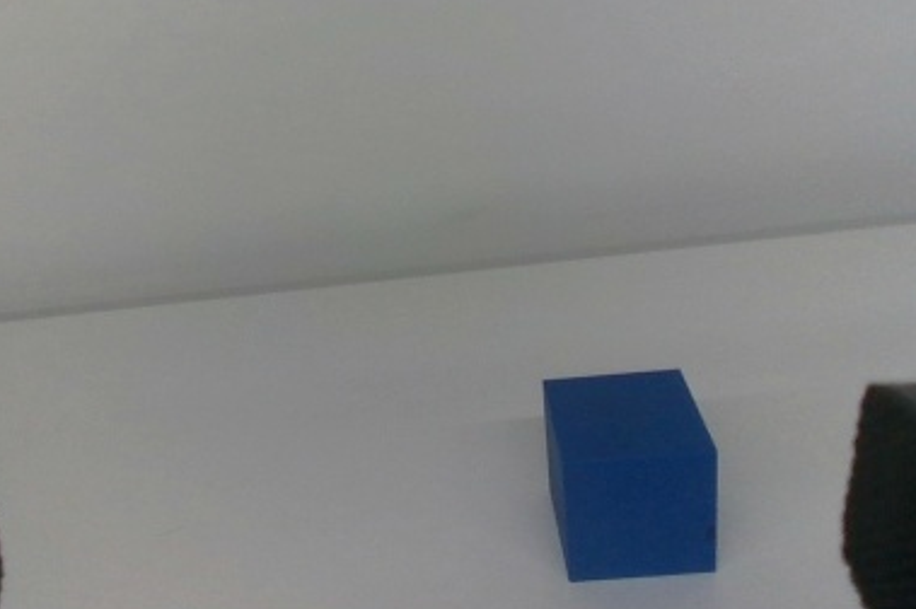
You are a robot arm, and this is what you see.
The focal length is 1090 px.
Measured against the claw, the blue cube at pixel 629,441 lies right.
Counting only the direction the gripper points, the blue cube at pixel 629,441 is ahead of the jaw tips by 20.5 centimeters.
